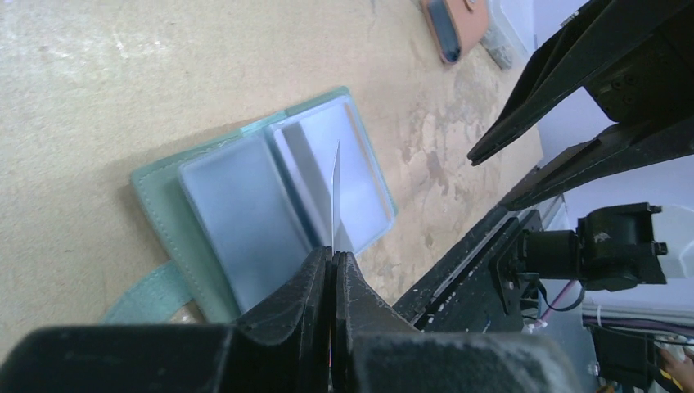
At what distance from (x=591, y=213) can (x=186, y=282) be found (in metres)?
0.441

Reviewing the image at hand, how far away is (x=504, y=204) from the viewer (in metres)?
0.189

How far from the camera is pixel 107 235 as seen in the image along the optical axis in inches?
5.61

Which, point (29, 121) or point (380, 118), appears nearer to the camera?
point (29, 121)

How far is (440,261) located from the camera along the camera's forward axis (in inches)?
13.31

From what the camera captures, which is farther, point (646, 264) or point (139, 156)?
point (646, 264)

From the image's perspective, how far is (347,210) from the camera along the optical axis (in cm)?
22.1

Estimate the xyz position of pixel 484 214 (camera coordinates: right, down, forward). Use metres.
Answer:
(0.159, 0.019, 0.422)

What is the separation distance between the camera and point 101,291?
139 millimetres

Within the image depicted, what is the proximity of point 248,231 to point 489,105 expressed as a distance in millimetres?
411

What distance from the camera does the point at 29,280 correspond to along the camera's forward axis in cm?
12.4

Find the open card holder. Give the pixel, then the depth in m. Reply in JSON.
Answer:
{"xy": [155, 196], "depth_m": 0.145}

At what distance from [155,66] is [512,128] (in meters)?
0.172

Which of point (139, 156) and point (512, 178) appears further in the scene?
point (512, 178)

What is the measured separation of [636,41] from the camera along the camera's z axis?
0.444 feet

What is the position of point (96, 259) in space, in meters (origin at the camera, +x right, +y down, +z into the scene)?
(-0.102, 0.024, 0.139)

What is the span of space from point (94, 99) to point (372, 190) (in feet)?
0.512

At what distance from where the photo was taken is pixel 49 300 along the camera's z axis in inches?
5.01
